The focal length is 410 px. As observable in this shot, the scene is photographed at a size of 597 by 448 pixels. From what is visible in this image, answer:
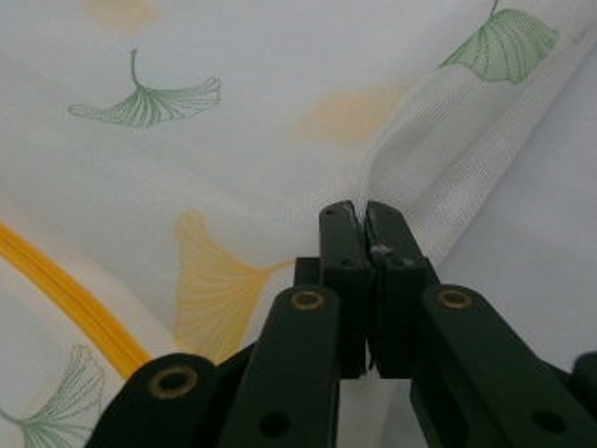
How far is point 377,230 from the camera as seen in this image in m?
0.090

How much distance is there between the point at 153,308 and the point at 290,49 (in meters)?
0.116

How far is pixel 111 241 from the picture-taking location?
15.9cm

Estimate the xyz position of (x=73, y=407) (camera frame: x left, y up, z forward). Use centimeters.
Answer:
(7.4, -6.1, 14.0)

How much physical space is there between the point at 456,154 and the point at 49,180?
161 mm

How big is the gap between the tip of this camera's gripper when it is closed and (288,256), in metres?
0.028

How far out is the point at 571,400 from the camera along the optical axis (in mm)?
47

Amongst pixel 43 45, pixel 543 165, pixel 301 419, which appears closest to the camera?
pixel 301 419

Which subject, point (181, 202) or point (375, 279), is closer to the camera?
point (375, 279)

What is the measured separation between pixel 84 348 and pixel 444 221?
12.8 cm

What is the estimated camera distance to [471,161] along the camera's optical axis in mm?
119

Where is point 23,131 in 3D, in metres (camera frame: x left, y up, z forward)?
(0.122, 0.041, 0.192)

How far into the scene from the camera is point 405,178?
0.386 ft

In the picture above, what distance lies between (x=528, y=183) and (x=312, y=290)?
78mm

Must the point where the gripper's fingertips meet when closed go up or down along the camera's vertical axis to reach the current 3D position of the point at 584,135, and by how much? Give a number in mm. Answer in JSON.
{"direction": "up", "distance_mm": 33}

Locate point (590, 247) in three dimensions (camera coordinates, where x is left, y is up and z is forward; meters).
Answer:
(-0.087, -0.007, 0.113)

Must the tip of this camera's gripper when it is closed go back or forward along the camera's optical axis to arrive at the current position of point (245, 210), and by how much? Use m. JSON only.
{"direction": "forward", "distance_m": 0.033}

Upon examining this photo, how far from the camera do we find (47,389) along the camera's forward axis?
0.145m

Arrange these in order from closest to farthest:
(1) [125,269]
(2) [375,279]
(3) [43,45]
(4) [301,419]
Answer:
(4) [301,419]
(2) [375,279]
(1) [125,269]
(3) [43,45]

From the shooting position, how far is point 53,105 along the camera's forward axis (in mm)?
194

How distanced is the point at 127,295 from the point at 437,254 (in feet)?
0.356

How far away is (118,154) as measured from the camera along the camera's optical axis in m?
0.172

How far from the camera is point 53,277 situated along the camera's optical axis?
0.161 metres

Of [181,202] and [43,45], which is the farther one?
[43,45]

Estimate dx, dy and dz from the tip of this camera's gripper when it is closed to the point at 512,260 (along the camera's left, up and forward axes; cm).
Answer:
(-4.6, -0.5, 0.7)
